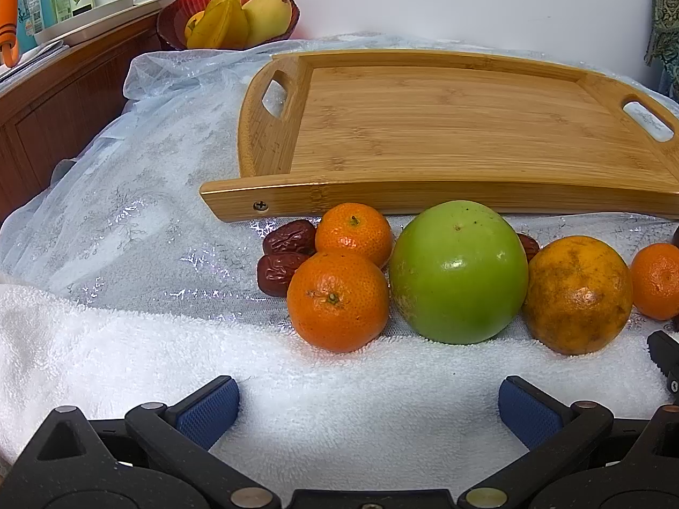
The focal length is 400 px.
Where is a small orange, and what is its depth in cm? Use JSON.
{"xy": [339, 292], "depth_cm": 14.7}
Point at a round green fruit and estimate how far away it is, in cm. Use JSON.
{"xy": [458, 272], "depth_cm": 14.2}
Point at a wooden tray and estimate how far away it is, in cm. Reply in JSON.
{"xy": [398, 132], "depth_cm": 26.5}
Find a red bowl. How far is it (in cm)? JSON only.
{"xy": [192, 1], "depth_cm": 48.0}
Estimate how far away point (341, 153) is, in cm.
24.5
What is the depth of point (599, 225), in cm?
20.7
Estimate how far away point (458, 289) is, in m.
0.143
